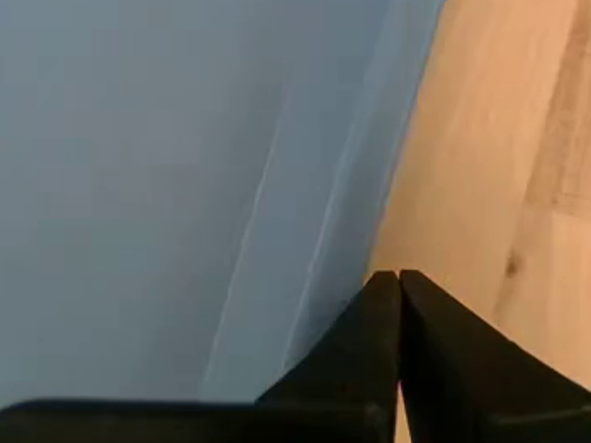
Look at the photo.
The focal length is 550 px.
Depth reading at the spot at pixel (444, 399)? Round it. 7 centimetres.
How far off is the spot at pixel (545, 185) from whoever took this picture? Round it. 12 centimetres.
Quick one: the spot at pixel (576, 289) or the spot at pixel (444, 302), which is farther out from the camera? The spot at pixel (576, 289).
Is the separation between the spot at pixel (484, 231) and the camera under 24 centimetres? Yes.
